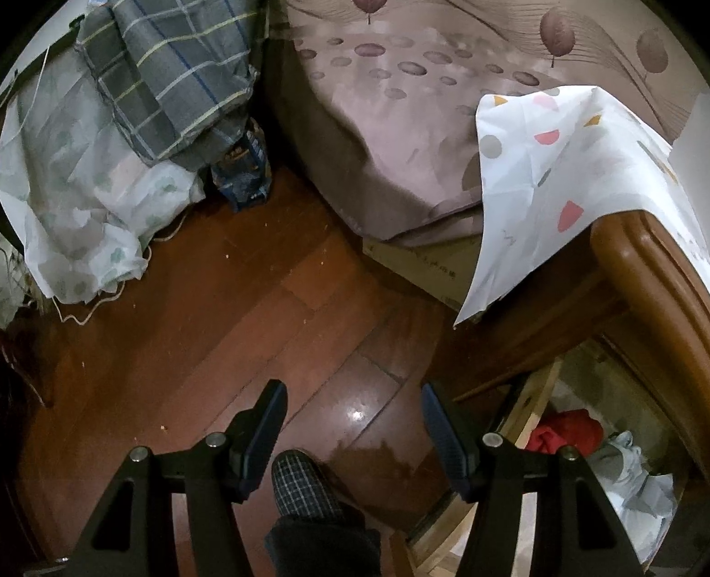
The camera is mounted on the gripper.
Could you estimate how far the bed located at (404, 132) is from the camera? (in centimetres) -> About 41.4 cm
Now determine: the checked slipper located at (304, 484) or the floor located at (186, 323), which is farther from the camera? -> The floor
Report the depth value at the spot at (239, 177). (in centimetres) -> About 68.1 cm
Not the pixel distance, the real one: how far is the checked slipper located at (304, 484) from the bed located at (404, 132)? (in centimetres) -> About 61.2 cm
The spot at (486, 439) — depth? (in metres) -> About 0.071 m
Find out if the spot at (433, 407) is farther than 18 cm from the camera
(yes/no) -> No
